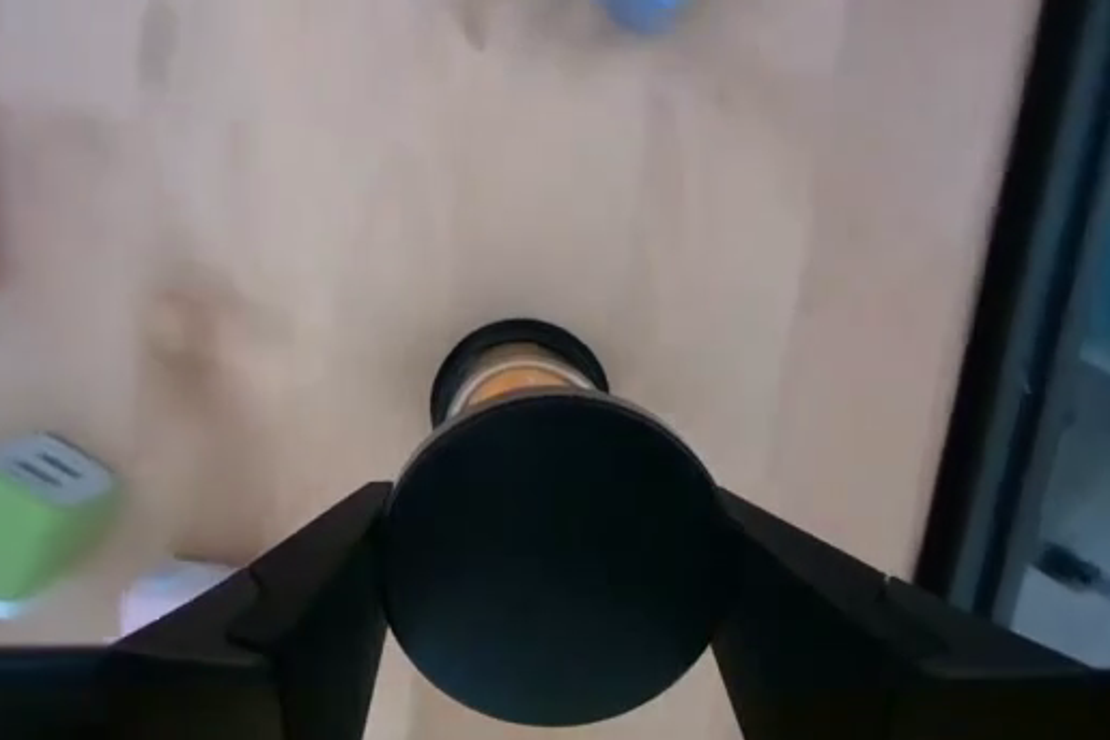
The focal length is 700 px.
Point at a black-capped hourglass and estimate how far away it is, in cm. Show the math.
Location: (549, 547)
Edges: (430, 435), (675, 680)
Apparent span = √((675 − 430)² + (680 − 435)²) = 346 px
True span ≈ 4.7 cm
Depth = focal length × true span ÷ apparent span = 700 × 4.7 ÷ 346 = 9.5 cm
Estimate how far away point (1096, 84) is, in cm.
18.1
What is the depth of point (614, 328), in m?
0.198
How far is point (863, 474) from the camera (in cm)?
20.2
